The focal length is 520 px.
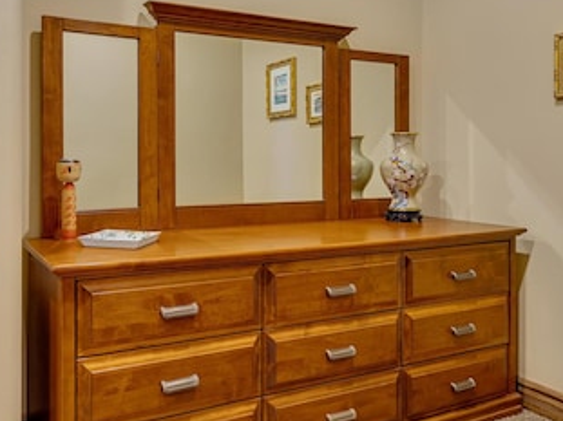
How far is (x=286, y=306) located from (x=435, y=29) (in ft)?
6.17

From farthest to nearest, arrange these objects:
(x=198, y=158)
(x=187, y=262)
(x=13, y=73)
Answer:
(x=198, y=158), (x=187, y=262), (x=13, y=73)

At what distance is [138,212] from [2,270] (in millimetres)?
783

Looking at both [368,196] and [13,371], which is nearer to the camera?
[13,371]

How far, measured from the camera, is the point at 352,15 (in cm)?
274

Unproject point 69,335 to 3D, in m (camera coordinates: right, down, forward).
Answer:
(-0.60, 0.35, 1.42)

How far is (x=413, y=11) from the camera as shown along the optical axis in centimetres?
295

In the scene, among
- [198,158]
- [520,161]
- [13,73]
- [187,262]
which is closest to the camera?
[13,73]

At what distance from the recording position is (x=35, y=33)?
181 cm

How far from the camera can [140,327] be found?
61.3 inches

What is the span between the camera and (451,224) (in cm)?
265

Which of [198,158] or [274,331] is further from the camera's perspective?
[198,158]

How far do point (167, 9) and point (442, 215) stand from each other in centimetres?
183

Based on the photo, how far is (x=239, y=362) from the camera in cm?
177

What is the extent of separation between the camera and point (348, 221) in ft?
8.92

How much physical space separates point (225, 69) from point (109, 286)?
1.21 metres

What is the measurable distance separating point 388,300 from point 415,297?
0.47 ft

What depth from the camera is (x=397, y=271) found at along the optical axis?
85.0 inches

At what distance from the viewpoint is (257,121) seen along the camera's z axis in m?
2.40

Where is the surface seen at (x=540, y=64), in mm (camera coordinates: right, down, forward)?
(1125, -673, 2548)

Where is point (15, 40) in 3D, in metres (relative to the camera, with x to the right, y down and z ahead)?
(-0.74, -0.48, 1.30)

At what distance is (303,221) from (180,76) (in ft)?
3.02
